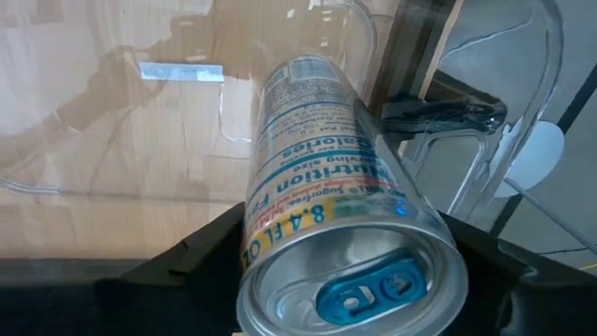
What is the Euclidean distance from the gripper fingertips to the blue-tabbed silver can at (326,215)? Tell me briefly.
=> roughly 0.042 m
